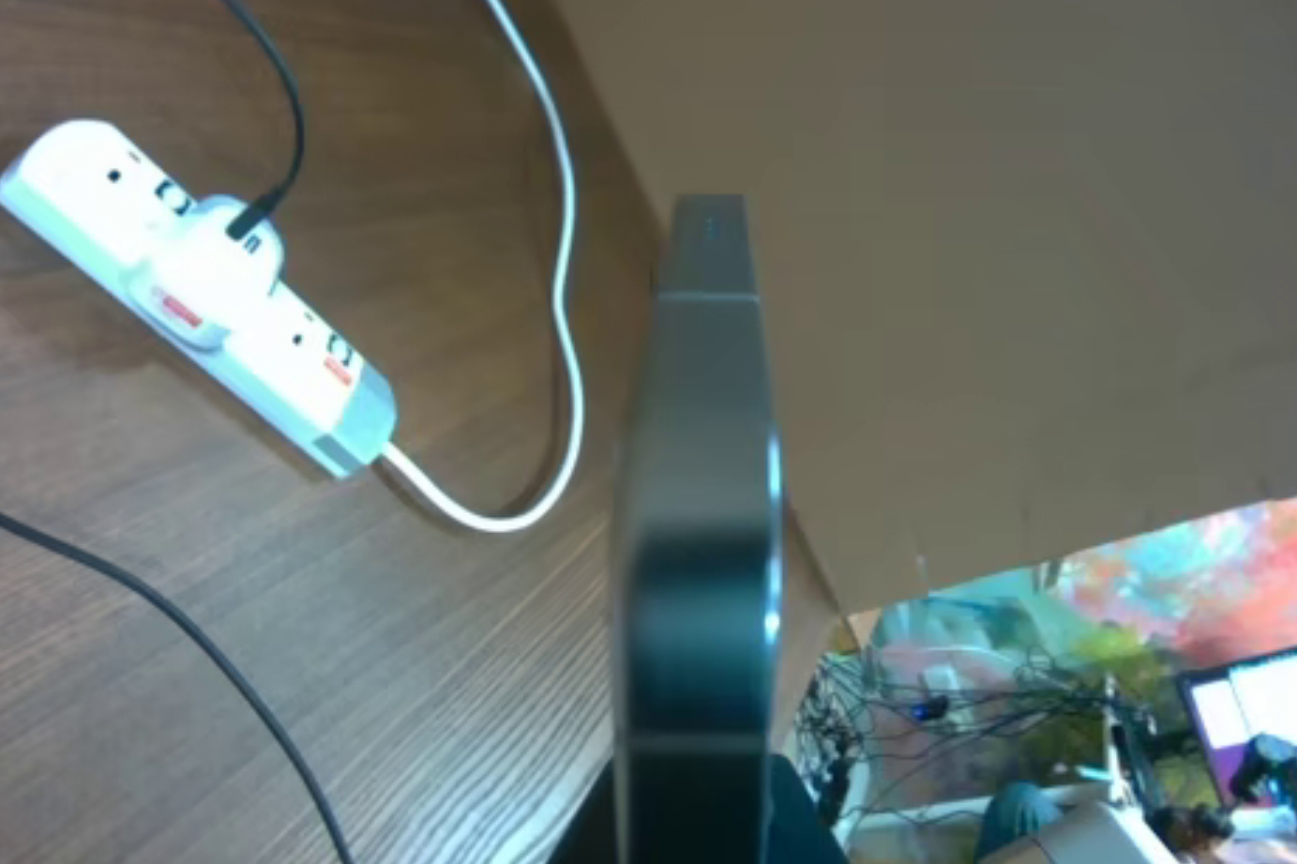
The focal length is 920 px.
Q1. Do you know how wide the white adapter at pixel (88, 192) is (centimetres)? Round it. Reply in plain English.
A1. The width across the white adapter at pixel (88, 192) works out to 7 cm.

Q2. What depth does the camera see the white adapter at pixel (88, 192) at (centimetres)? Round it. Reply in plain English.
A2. The white adapter at pixel (88, 192) appears at a camera distance of 40 cm.

